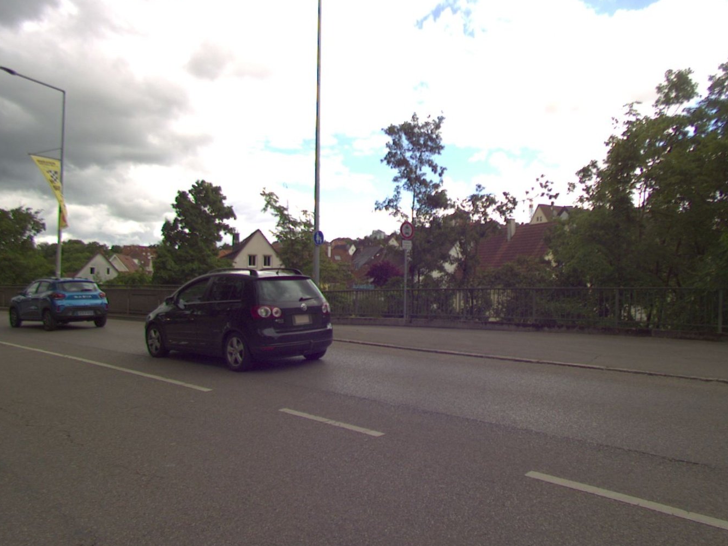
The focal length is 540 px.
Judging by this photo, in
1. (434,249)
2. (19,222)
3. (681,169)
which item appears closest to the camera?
(681,169)

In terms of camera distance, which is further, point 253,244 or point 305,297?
point 253,244

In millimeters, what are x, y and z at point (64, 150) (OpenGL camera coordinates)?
(-14427, 5777, -27545)

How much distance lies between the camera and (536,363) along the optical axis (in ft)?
28.6

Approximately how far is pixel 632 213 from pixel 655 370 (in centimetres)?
960

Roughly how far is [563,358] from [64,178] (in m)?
26.6

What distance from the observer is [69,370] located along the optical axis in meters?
9.28

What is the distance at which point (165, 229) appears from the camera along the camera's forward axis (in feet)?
103

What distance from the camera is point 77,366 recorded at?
31.2 feet

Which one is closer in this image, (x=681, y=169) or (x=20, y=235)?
(x=681, y=169)

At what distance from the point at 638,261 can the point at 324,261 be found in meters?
19.0

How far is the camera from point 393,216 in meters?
22.6

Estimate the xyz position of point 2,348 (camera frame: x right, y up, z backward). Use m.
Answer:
(-7.89, -1.60, -12.58)

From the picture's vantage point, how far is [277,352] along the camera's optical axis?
782 centimetres

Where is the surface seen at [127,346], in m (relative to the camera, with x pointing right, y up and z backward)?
(-5.14, -1.55, -12.34)

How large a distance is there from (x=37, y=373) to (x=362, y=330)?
17.0 ft

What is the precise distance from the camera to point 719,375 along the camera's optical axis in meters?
7.04

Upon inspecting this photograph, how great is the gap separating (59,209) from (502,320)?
21.6 m

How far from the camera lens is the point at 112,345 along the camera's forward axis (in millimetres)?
12539

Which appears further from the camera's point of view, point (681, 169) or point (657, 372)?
point (681, 169)

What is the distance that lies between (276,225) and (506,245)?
26.5m

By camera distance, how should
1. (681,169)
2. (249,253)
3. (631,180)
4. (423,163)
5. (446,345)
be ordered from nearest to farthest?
(446,345) → (681,169) → (631,180) → (423,163) → (249,253)

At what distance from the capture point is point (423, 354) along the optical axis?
9.87m
